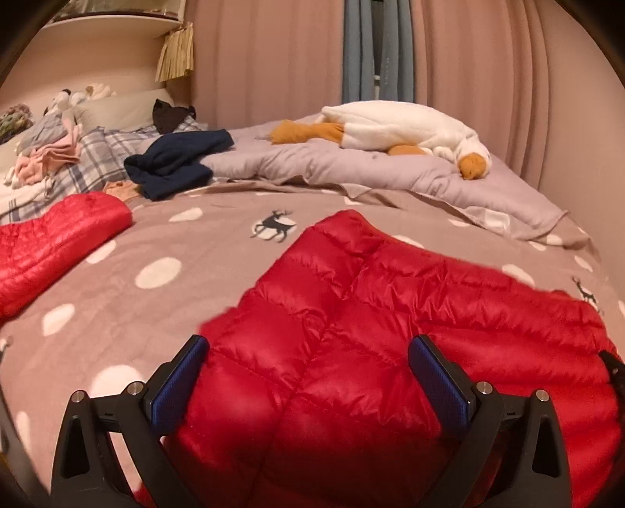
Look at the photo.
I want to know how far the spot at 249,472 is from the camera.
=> 0.065 metres
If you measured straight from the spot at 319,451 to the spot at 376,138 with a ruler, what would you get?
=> 0.694 metres
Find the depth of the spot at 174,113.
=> 0.946 metres
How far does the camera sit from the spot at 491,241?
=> 0.343 metres
